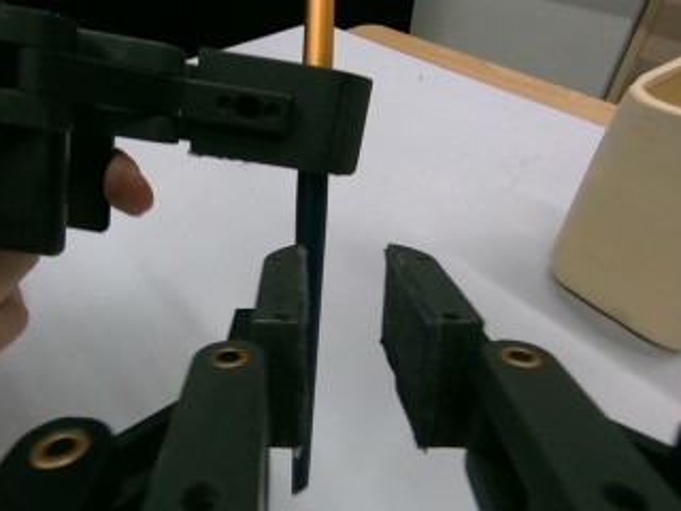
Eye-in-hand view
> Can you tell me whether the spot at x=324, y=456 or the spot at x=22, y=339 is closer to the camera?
spot at x=324, y=456
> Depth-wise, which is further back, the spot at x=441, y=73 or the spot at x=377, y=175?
spot at x=441, y=73
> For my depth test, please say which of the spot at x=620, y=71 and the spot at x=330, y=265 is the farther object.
spot at x=620, y=71
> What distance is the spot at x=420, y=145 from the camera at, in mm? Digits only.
370
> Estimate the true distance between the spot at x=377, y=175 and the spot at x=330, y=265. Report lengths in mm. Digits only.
98
